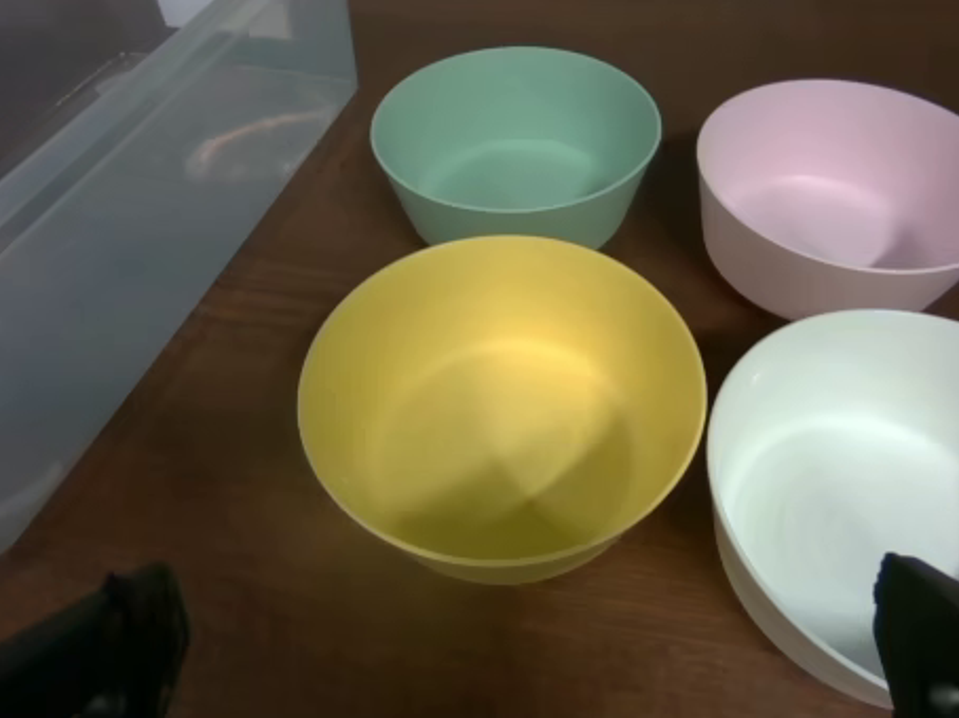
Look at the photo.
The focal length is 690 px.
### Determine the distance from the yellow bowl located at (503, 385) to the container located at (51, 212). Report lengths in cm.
Estimated: 15.7 centimeters.

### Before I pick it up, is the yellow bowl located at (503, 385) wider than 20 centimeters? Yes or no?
No

